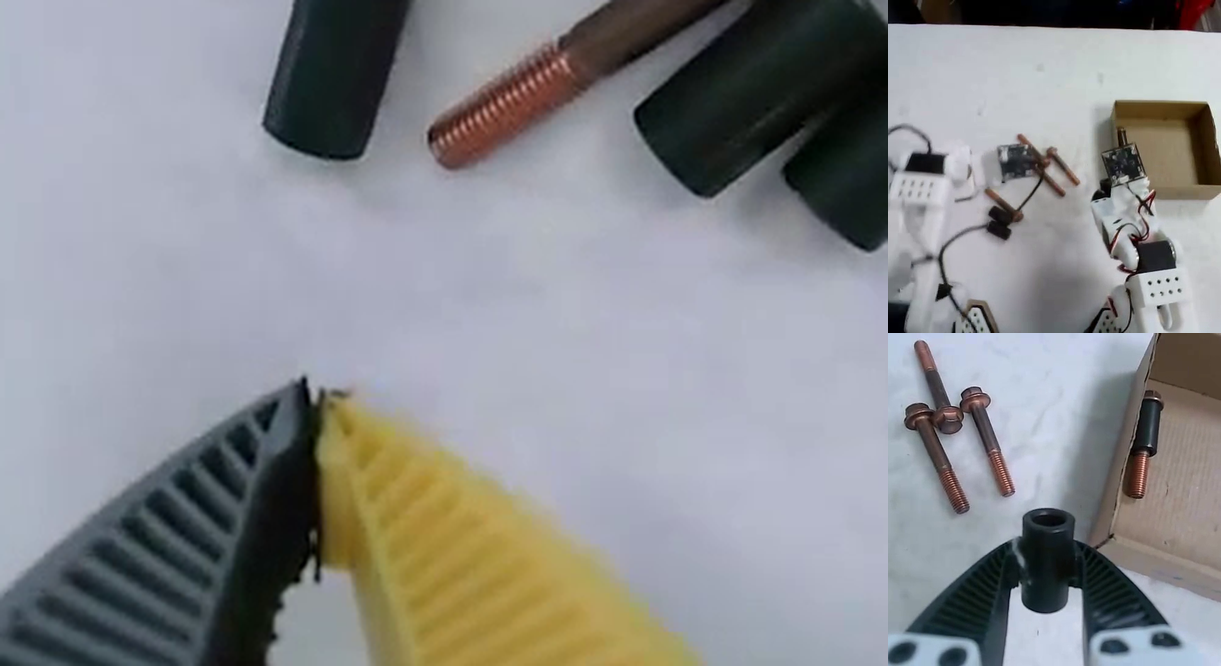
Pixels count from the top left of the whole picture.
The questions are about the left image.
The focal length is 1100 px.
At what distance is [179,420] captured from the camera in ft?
0.727

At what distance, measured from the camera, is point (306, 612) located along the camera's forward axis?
23.0cm

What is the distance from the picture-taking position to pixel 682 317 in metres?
0.186

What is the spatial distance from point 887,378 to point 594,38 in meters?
0.072

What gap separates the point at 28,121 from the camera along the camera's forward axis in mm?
208

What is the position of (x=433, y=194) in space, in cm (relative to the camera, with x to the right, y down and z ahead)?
(-0.2, -2.4, 19.0)

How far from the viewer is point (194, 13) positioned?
0.190 meters

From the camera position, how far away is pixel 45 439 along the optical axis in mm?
234

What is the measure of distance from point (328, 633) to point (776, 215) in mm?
123

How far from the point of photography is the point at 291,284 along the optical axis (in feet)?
0.668

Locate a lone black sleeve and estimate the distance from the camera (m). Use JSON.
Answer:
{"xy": [342, 38], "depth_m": 0.170}

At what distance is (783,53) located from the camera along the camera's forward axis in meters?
0.150

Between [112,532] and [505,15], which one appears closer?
[112,532]

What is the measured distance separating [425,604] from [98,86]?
0.448 ft

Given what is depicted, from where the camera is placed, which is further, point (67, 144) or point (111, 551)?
point (67, 144)

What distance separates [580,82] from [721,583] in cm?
9.4

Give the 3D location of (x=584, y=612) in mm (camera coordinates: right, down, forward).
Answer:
(12, 24, 98)

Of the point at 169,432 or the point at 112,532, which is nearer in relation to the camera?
the point at 112,532
